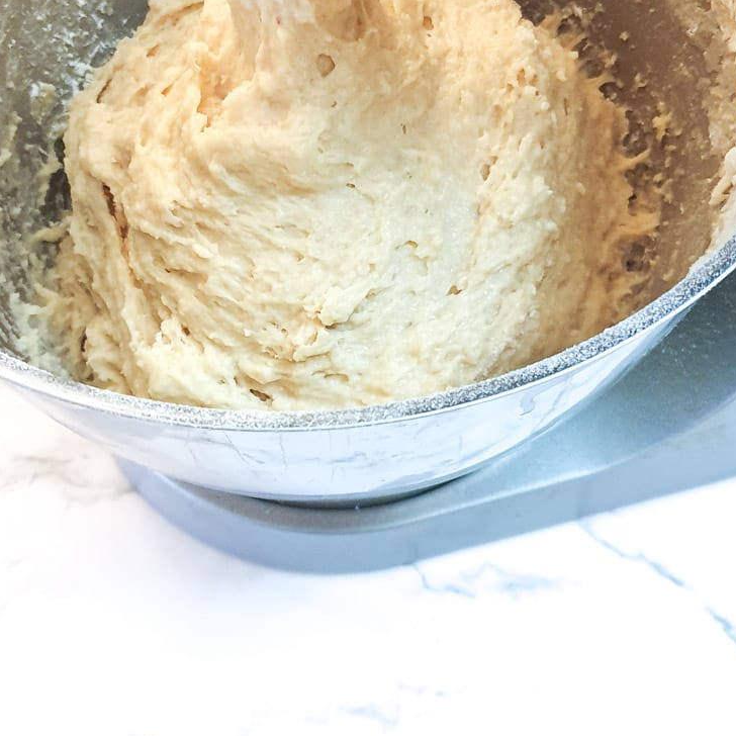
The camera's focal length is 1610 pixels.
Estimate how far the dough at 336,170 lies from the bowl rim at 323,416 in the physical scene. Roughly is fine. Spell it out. Eleven centimetres.
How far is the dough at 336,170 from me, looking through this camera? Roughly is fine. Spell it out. Forty centimetres.
